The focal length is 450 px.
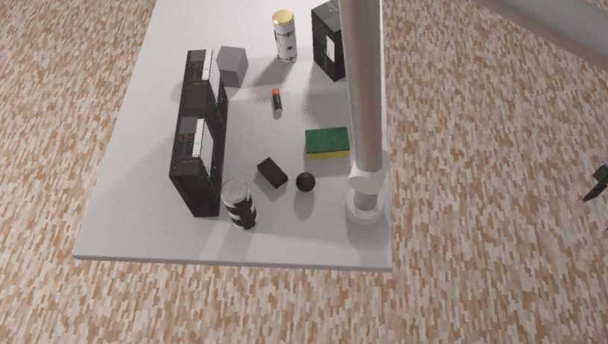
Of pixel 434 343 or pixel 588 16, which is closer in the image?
pixel 588 16

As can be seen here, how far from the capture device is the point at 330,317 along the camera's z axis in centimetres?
163.3

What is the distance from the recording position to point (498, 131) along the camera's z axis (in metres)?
1.998

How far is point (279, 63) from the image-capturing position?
46.41 inches

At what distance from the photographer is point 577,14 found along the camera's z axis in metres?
0.429

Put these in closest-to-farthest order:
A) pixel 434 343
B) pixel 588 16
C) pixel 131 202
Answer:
pixel 588 16
pixel 131 202
pixel 434 343

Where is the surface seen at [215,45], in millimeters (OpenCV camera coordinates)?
(-240, -342, 1225)

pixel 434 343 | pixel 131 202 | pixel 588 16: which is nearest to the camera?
pixel 588 16

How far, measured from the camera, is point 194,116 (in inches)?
34.61

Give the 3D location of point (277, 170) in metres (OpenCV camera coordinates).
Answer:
(-0.059, -0.004, 0.992)

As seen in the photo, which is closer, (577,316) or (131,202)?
(131,202)

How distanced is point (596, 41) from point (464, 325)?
136.5cm

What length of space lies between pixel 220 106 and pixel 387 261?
0.500 meters

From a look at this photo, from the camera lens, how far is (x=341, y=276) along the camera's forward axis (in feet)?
5.601

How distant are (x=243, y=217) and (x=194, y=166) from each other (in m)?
0.147

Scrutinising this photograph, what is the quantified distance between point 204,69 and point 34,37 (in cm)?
206.3

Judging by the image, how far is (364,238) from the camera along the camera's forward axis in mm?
922

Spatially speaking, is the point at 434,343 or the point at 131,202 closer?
the point at 131,202

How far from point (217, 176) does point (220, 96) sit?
0.651 ft

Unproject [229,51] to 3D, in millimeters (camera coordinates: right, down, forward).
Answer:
(-185, -301, 1126)

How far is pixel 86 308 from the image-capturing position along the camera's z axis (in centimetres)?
169.9

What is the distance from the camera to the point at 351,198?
3.052ft

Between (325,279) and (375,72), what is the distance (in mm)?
1240
